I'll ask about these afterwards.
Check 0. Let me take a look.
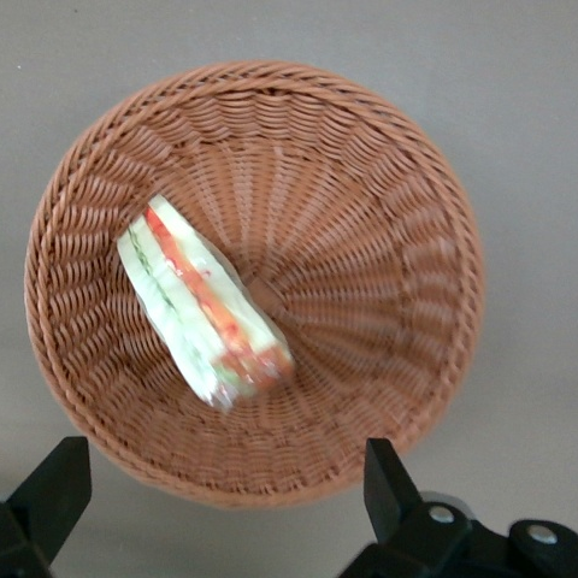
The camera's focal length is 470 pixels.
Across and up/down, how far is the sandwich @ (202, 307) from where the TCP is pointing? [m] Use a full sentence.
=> To face the sandwich @ (202, 307) head-on, the hand should translate 0.021 metres to the left and 0.031 metres up.
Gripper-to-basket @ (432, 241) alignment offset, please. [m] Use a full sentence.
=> Aligning the claw with the basket @ (432, 241) in the gripper frame takes 0.122 metres to the right and 0.063 metres up.
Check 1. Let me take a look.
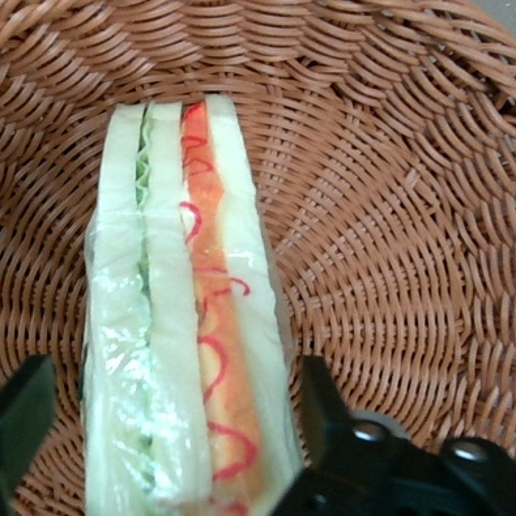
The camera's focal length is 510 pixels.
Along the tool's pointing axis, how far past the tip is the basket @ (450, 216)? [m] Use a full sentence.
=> The fingertips would draw even with the basket @ (450, 216) after a forward move of 0.063 metres.
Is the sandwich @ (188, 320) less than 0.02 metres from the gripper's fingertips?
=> No.
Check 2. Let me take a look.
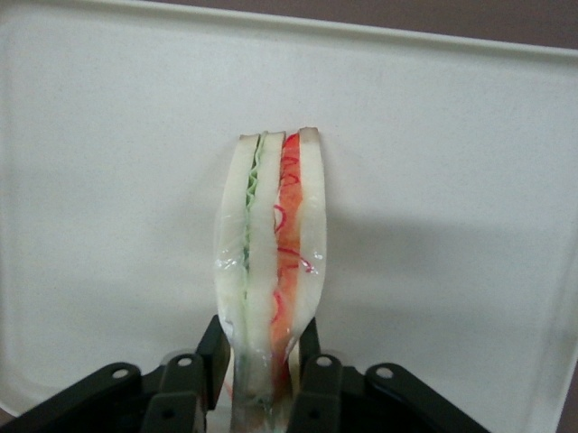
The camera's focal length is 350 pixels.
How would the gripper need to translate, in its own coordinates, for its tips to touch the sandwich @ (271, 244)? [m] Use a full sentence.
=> For the tool tip to get to the sandwich @ (271, 244), move it 0.004 metres to the right, 0.047 metres up and 0.016 metres back.
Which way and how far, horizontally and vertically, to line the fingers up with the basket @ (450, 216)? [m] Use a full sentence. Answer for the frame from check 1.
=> The sideways and vertical offset from the gripper's axis to the basket @ (450, 216) is 0.113 metres to the right and 0.039 metres up.
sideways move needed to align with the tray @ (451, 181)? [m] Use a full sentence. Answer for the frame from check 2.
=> Taken left-right from the claw, the tray @ (451, 181) is located 0.105 metres to the right.
